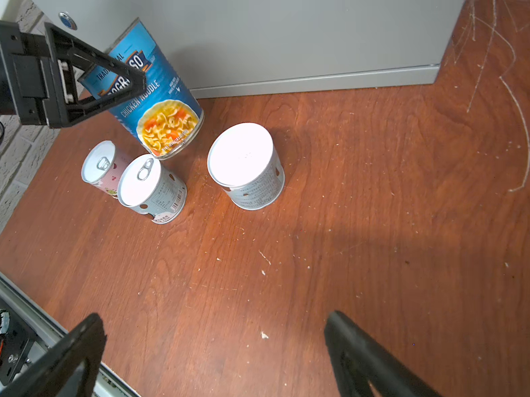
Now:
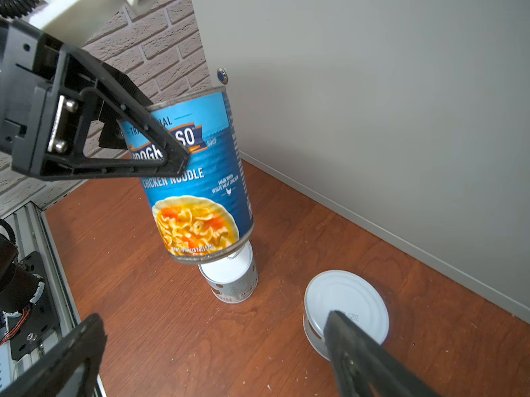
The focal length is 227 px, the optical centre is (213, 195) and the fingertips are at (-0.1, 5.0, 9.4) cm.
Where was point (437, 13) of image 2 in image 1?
out of view
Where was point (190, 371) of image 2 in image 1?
[155, 291]
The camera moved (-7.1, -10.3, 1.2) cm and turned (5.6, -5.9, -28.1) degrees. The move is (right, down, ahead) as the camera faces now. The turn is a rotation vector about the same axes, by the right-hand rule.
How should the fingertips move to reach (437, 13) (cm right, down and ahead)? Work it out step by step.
In image 1: out of view, so can't triangulate
Depth by eye: about 16.3 cm
Right of the camera: about 16.2 cm
Down from the camera: about -12.3 cm
Offset = (right, down, depth) - fingertips = (16.2, -12.3, 16.3) - (-0.1, 5.0, 9.4) = (16.3, -17.3, 6.9) cm
Is that point where the fingertips would close? no
